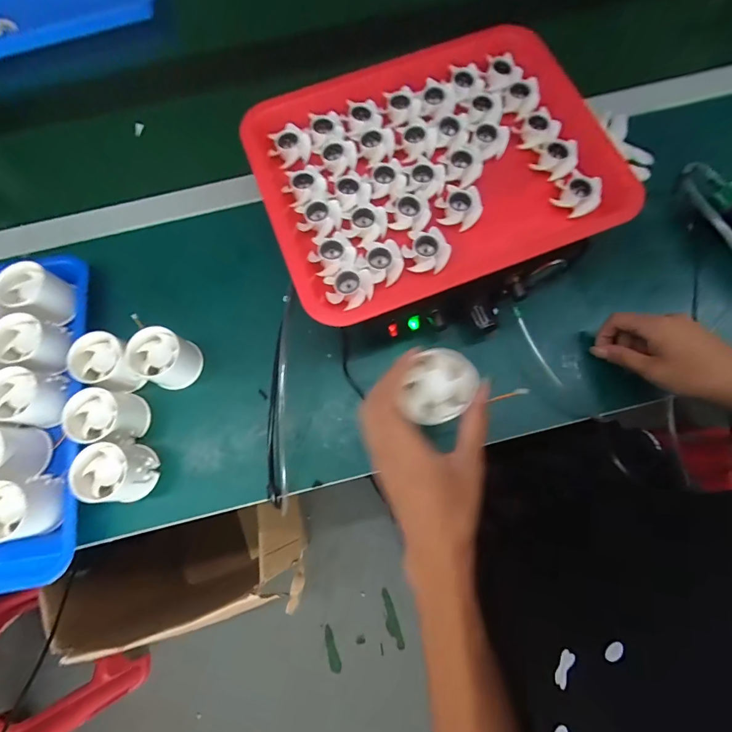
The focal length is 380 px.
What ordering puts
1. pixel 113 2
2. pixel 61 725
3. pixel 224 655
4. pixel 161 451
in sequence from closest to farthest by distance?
pixel 161 451 < pixel 113 2 < pixel 61 725 < pixel 224 655

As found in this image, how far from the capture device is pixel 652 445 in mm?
488

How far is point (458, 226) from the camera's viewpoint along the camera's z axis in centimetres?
36.4

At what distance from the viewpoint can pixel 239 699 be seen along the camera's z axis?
934mm

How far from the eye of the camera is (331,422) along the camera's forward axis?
0.395 m

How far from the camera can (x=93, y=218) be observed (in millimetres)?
469

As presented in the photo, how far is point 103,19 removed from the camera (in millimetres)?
553

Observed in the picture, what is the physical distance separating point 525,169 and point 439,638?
427 millimetres

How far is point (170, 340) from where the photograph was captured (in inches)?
14.94

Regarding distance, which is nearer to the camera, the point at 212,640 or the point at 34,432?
the point at 34,432

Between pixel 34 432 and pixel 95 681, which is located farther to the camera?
pixel 95 681

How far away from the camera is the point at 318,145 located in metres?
0.384

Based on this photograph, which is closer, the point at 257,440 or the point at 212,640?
the point at 257,440

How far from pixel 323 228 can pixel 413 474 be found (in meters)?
0.247

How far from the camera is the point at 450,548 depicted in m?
0.259

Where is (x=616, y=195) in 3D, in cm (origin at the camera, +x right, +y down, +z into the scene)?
(23.5, -16.1, 35.3)

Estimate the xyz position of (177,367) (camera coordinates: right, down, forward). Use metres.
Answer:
(-0.190, 0.002, 0.379)

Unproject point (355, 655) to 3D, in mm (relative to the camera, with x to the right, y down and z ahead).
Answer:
(-26, 738, 956)

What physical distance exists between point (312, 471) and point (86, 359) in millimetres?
253

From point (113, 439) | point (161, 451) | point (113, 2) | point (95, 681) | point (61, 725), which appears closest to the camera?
point (113, 439)

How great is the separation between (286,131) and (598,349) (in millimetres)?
393

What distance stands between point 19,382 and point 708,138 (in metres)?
0.858

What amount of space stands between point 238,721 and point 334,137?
126.7cm
